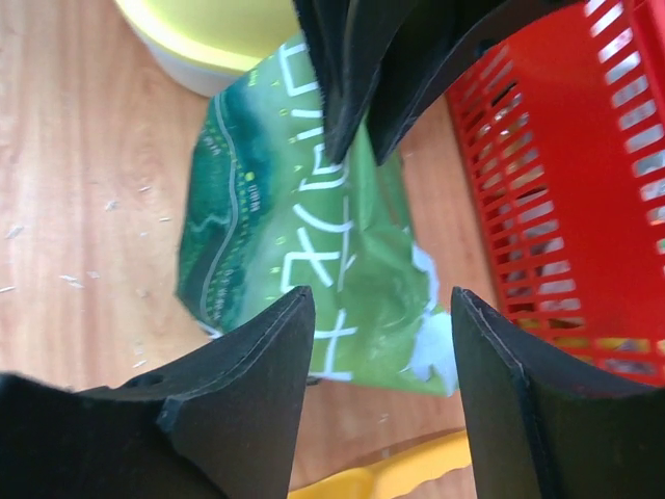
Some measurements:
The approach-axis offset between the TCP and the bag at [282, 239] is 2.1 inches.
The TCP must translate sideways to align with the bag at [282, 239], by 1.7 inches left.
